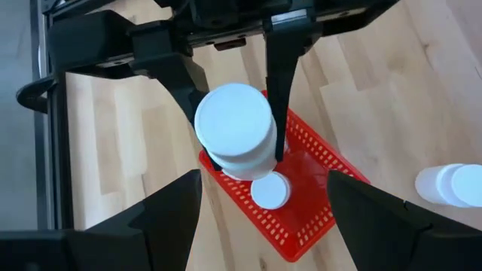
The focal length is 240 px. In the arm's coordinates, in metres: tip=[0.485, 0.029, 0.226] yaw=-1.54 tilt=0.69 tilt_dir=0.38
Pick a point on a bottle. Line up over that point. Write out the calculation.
Bottle: pixel (235, 129)
Spot straight below the gripper: (297, 200)
Offset right in the image ~ -0.010 m
Offset up in the image ~ 0.021 m
Image right, in the arm's axes = (cos(yaw), sin(yaw)) = (cos(-1.54), sin(-1.54)) = (0.031, -1.000)
Image up, in the arm's axes = (-sin(yaw), cos(yaw)) = (1.000, 0.031)
Move = offset right * image right + offset up * image up = -0.010 * (0.031, -1.000) + 0.021 * (1.000, 0.031) = (0.021, 0.011) m
Goal = tip + move = (0.485, 0.029) + (0.021, 0.011) = (0.506, 0.040) m
Length of the move = sqrt(0.021**2 + 0.011**2) = 0.024 m
Lined up before moving (within 0.02 m)? 0.024 >= 0.02, so no
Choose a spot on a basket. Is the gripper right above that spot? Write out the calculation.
Basket: pixel (316, 203)
Spot straight below the gripper: (297, 200)
Offset right in the image ~ 0.022 m
Offset up in the image ~ -0.004 m
Image right, in the arm's axes = (cos(yaw), sin(yaw)) = (cos(-1.54), sin(-1.54)) = (0.031, -1.000)
Image up, in the arm's axes = (-sin(yaw), cos(yaw)) = (1.000, 0.031)
Move = offset right * image right + offset up * image up = 0.022 * (0.031, -1.000) + (-0.004) * (1.000, 0.031) = (-0.003, -0.022) m
Goal = tip + move = (0.485, 0.029) + (-0.003, -0.022) = (0.482, 0.007) m
Length of the move = sqrt((-0.003)**2 + (-0.022)**2) = 0.022 m
Lined up (within 0.02 m)? 0.022 >= 0.02, so no
